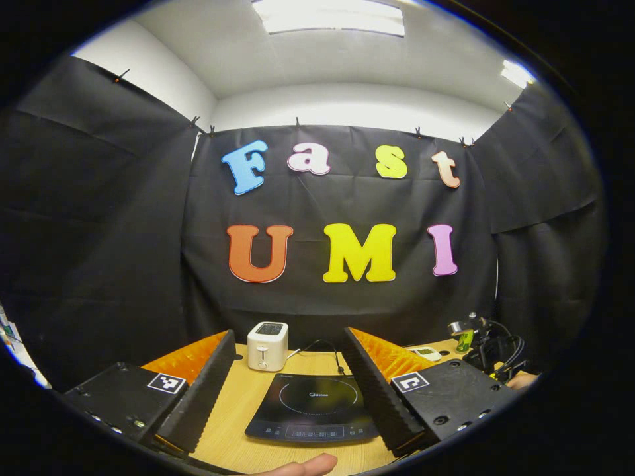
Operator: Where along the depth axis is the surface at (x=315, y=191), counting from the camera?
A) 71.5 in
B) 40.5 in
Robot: B
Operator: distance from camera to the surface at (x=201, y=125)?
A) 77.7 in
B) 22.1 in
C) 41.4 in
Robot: C
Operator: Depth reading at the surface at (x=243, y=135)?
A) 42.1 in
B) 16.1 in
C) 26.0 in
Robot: A
